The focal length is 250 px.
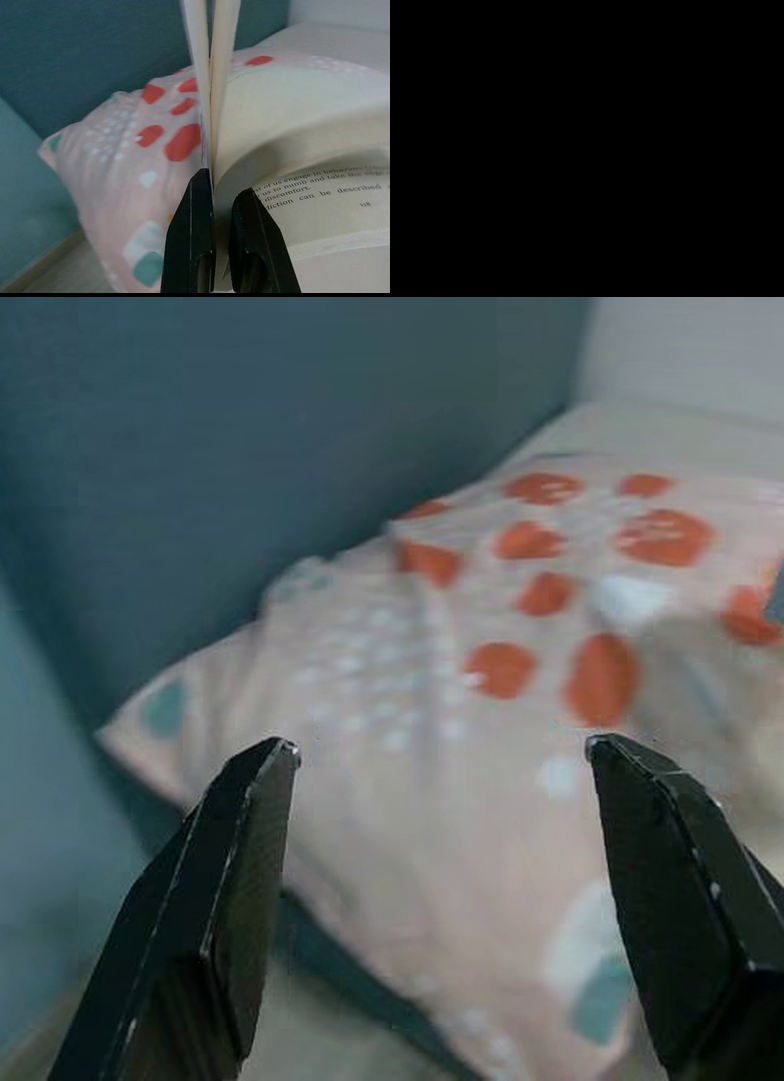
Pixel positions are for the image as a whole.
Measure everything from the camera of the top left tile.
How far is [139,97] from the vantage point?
1.636 ft

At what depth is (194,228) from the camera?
71 mm

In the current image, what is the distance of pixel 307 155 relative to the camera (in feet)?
0.408

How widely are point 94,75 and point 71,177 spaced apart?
21.4 centimetres

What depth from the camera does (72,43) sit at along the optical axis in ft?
1.490

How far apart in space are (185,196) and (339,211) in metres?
0.066

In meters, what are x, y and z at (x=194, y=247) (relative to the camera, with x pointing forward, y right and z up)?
(0.066, 0.000, -0.027)

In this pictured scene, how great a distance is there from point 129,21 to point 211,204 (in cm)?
52.3

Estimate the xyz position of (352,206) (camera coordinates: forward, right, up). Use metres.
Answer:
(0.103, 0.065, -0.025)

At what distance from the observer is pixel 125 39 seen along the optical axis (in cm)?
51.7

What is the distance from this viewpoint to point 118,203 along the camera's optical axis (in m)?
0.356

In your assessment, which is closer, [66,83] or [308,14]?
[66,83]

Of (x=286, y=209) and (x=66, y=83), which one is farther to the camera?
(x=66, y=83)

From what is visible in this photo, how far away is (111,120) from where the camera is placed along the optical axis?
465 millimetres

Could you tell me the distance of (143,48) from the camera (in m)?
0.556

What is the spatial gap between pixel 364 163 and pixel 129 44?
51.1cm
